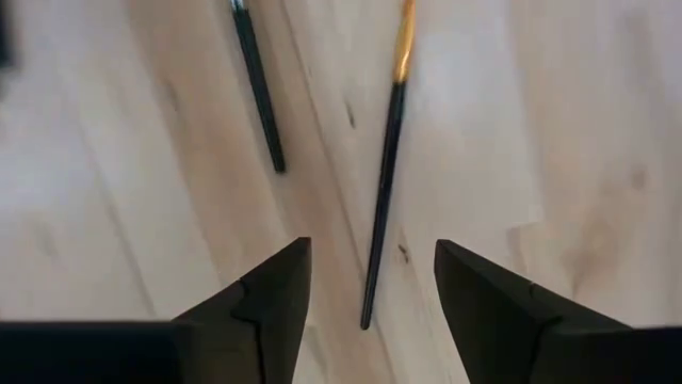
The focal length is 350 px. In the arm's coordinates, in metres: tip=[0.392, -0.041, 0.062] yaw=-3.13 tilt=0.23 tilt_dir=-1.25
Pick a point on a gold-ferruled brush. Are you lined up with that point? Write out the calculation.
Gold-ferruled brush: at (386, 160)
Going straight down, the gripper lands at: (371, 210)
Gap right in the image ≈ 0.007 m
Gap up in the image ≈ 0.026 m
Image right, in the arm's axes = (cos(yaw), sin(yaw)) = (cos(-3.13), sin(-3.13)) = (-1.000, -0.012)
Image up, in the arm's axes = (-sin(yaw), cos(yaw)) = (0.012, -1.000)
Move = gap right · image right + gap up · image up = 0.007 · (-1.000, -0.012) + 0.026 · (0.012, -1.000) = (-0.007, -0.026) m
New position = tip + move = (0.392, -0.041) + (-0.007, -0.026) = (0.385, -0.067) m
Distance to move = √((-0.007)² + (-0.026)²) = 0.027 m
Lined up (within 0.02 m)? 0.027 ≥ 0.02, so no
